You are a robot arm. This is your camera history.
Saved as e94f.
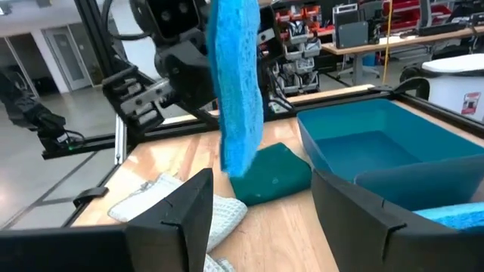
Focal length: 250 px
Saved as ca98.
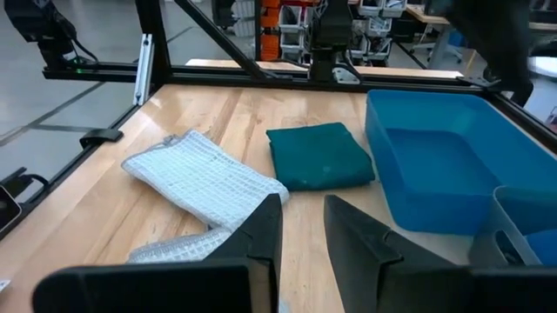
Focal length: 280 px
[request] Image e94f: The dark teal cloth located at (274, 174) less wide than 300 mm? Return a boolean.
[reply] true
